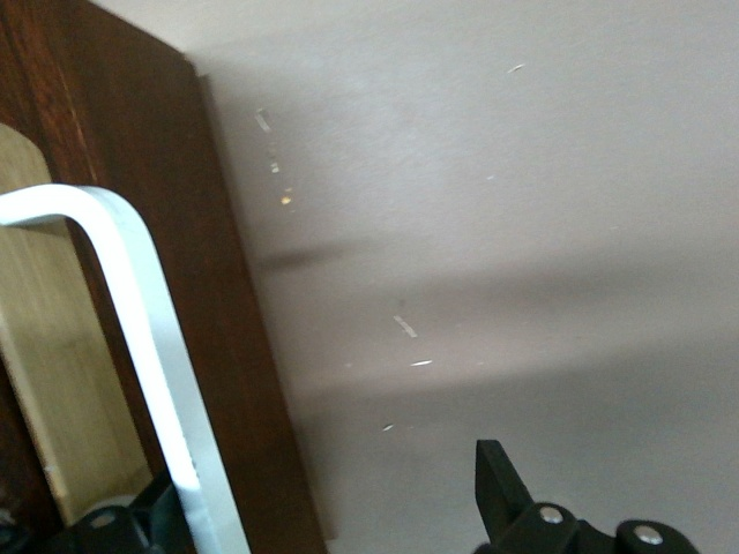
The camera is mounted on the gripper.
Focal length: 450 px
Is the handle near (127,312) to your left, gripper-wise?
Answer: yes
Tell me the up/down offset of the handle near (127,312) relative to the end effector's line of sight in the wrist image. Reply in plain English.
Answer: Viewed through the wrist-mounted camera, the handle near (127,312) is displaced vertically from the gripper's boresight by 58 mm up.
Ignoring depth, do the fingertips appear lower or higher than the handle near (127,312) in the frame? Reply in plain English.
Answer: The fingertips are lower in the frame.
